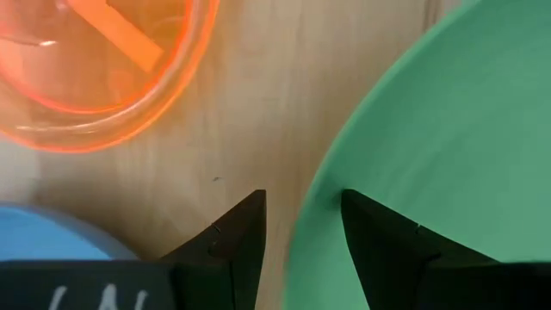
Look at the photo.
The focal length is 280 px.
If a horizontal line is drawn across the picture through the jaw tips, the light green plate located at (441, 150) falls above it.
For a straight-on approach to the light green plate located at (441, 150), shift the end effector 2.2 inches right and 0.8 inches up.
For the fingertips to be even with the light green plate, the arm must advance 0.3 inches.
